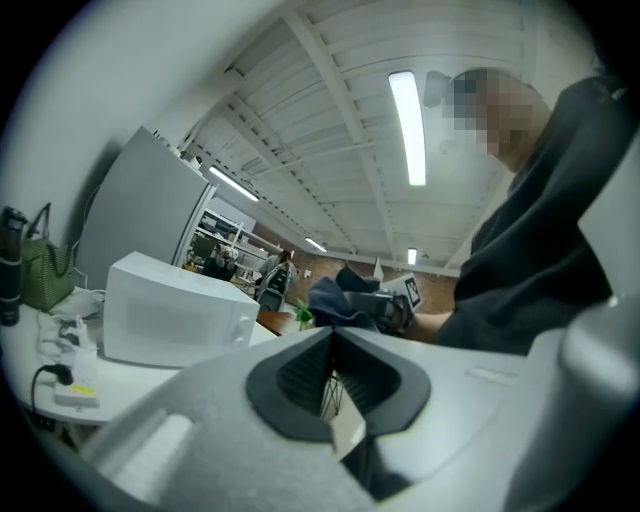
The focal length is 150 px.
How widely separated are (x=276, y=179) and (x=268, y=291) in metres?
2.23

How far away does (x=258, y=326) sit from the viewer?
0.94m

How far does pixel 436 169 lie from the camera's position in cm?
154.3

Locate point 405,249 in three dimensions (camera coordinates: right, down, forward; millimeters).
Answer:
(2480, -186, 4319)

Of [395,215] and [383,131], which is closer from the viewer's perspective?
[383,131]

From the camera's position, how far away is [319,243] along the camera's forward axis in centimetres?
490.2

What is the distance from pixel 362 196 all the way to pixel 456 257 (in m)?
3.03

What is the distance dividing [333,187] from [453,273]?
4361mm

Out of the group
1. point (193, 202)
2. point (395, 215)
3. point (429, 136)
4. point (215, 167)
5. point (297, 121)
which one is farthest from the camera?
point (395, 215)

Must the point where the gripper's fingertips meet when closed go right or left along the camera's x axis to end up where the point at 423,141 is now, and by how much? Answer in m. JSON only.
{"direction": "right", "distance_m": 0.829}

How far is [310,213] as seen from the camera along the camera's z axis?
3.88 meters

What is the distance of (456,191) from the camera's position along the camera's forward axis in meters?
1.70

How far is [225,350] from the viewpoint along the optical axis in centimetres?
41.6

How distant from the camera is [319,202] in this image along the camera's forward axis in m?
3.29

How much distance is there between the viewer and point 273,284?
1940mm

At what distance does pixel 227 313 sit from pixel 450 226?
11.842 feet

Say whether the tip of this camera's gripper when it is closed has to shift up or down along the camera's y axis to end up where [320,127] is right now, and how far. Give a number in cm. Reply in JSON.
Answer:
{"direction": "up", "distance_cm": 161.6}

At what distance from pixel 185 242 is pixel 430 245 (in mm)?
4631

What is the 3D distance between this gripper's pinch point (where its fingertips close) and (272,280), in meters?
1.99

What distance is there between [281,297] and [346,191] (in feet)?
6.96

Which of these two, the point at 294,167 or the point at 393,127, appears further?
the point at 294,167

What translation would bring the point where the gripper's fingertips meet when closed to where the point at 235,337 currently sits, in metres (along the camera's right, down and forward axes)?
(-0.313, 0.227, 0.326)

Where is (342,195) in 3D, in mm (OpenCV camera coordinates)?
(347, -1171, 2813)

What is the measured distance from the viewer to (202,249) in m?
2.28

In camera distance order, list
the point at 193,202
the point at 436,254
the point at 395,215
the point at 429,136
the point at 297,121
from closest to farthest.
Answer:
the point at 193,202
the point at 429,136
the point at 297,121
the point at 395,215
the point at 436,254

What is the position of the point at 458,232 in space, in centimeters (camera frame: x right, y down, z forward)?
(284.0, -49.1, 257.7)
